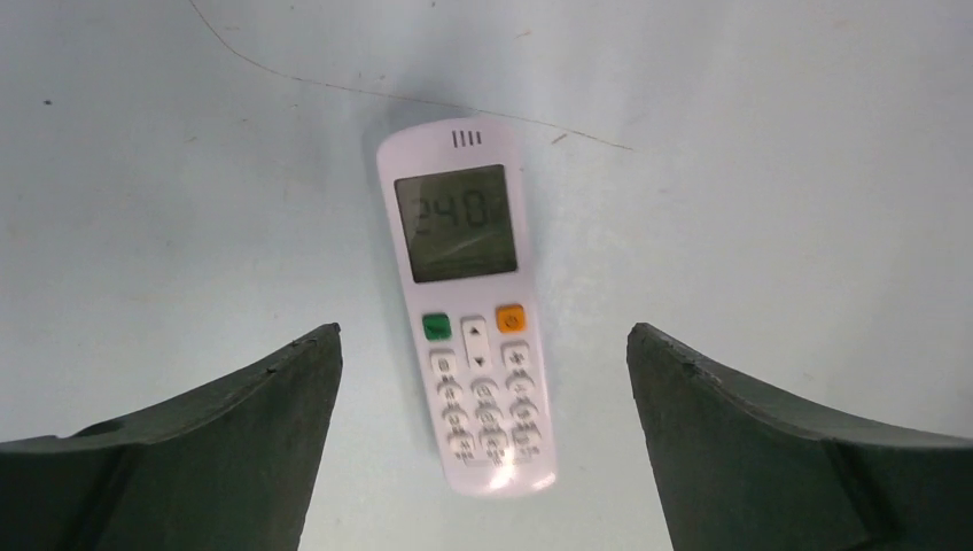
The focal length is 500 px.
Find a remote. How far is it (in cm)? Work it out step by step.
Location: (465, 310)
Endpoints: (408, 316), (537, 301)
Apparent size = √((537 − 408)² + (316 − 301)²) = 130 px
Actual size ≈ 4.5 cm
Distance = focal length × actual size ÷ apparent size = 500 × 4.5 ÷ 130 = 17.3 cm
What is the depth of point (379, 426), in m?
0.204
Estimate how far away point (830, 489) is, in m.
0.062
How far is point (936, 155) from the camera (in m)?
0.205
